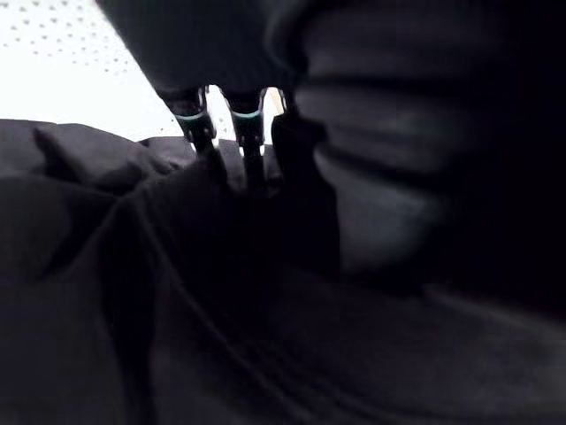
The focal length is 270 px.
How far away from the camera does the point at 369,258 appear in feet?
0.24

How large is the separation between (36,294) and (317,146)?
0.264 feet

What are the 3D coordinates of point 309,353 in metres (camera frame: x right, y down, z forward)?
(0.005, 0.034, 0.068)

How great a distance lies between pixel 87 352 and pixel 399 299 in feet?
0.27

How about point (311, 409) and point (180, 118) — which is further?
point (180, 118)

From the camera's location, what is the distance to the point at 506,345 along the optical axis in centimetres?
6.1

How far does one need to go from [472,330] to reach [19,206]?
11.9cm

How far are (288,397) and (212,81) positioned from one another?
7.7cm

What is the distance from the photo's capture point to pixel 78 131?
4.43 inches

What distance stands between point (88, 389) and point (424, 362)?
0.08 m

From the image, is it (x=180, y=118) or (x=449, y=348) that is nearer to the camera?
(x=449, y=348)

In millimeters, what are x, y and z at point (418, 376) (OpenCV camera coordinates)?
(30, 36, 62)

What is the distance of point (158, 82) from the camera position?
0.211 ft

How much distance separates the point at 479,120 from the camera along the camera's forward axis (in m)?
0.07

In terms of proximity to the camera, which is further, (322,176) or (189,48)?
(322,176)

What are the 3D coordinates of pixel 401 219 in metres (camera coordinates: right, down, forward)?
(0.026, -0.001, 0.062)

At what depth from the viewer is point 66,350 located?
0.07 meters

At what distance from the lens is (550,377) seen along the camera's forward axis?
2.43 inches

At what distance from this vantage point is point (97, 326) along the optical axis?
71mm

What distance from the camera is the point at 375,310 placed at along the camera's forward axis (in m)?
0.07

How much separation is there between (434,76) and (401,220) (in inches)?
1.45
